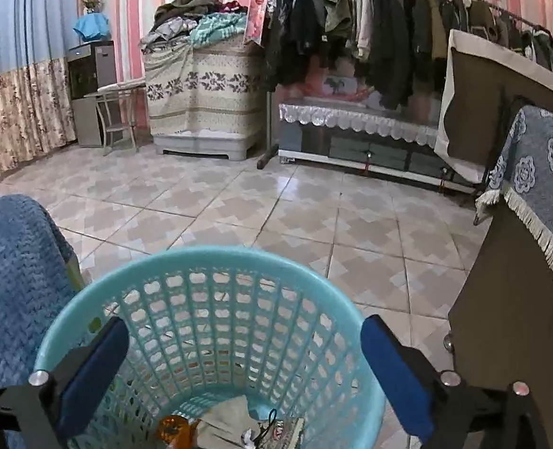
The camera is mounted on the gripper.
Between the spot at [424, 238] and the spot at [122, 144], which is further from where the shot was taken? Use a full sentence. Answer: Between the spot at [122, 144] and the spot at [424, 238], the more distant from the lens is the spot at [122, 144].
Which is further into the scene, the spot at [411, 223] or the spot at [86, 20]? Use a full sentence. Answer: Of the spot at [411, 223] and the spot at [86, 20], the camera is farther from the spot at [86, 20].
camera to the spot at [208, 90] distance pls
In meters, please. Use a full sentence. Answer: In this image, the depth of the spot at [208, 90] is roughly 1.69 metres.
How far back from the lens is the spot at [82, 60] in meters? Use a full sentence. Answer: Looking through the camera, the spot at [82, 60] is about 1.91 metres away.
